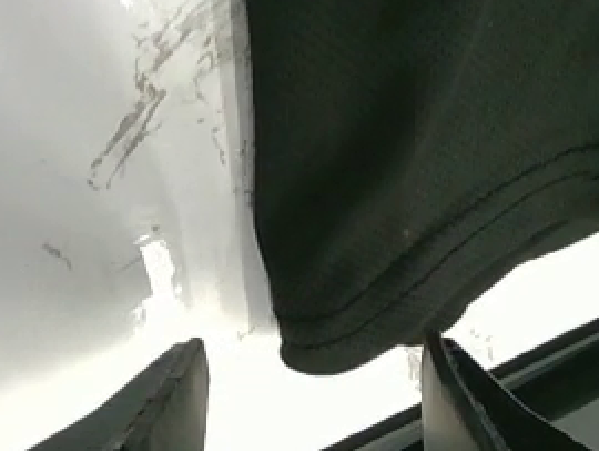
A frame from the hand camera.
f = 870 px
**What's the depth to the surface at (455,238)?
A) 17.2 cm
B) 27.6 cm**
A)

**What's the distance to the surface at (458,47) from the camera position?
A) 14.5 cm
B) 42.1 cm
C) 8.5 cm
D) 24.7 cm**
A)

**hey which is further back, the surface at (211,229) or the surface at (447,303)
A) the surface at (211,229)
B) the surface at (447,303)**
B)

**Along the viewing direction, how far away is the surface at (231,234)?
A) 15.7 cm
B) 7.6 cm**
A)

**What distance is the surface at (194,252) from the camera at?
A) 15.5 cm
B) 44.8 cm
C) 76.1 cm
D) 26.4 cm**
A)

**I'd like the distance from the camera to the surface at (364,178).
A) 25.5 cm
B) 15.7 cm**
B)

